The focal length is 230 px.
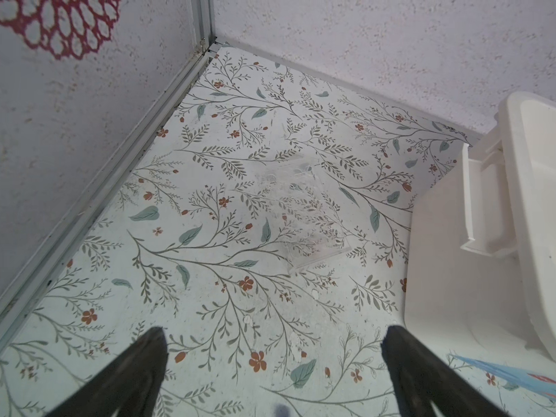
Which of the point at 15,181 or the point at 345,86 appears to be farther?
the point at 345,86

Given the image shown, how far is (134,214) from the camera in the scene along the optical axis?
293 millimetres

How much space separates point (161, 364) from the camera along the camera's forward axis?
0.090m

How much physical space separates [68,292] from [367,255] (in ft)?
1.150

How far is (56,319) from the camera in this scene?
23.7 centimetres

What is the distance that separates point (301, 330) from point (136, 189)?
0.867ft

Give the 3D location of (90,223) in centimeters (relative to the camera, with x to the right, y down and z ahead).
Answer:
(-22.8, 1.7, 28.6)

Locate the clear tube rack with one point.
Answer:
(301, 213)

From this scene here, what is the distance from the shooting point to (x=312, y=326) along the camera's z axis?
0.270 m

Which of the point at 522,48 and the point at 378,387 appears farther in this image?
the point at 522,48

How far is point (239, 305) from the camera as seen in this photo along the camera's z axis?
0.268m

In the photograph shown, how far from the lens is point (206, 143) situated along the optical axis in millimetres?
354

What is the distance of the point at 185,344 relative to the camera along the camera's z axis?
24.5 centimetres

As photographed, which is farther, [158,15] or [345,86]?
[345,86]

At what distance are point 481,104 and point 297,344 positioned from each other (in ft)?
1.775

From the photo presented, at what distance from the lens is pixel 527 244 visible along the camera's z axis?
15.1cm

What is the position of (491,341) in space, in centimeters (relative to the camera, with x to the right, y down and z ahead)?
(16.0, 9.3, 17.5)

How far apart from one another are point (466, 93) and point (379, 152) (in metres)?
0.228
